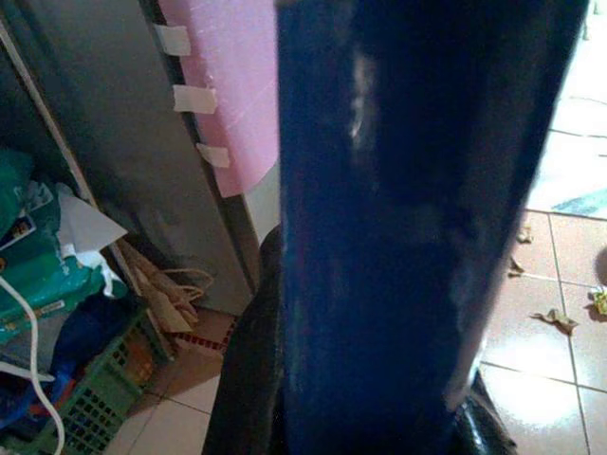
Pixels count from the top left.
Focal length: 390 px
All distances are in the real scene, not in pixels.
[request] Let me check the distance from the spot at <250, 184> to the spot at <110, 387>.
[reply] 48.0 cm
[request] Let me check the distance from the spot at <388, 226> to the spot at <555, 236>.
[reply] 125.8 cm
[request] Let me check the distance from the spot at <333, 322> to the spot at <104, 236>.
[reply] 64.7 cm
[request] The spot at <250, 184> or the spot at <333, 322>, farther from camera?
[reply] the spot at <250, 184>
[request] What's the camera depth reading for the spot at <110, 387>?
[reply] 73.4 cm
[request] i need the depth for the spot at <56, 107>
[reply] 63.6 cm
